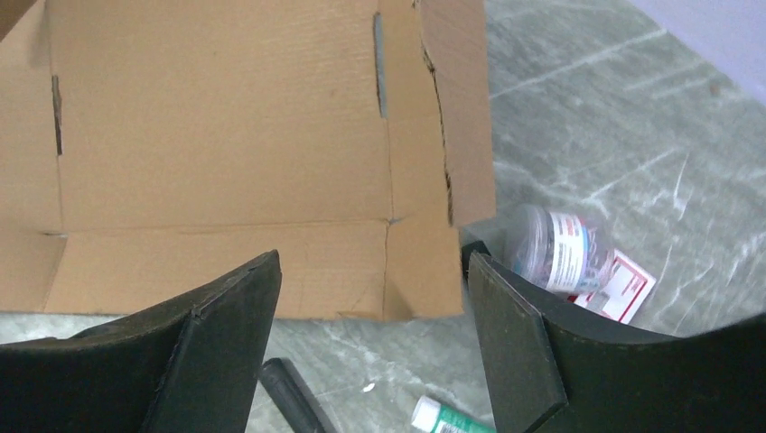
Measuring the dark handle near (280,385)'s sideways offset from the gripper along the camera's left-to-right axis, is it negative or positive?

negative

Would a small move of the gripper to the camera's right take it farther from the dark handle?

yes

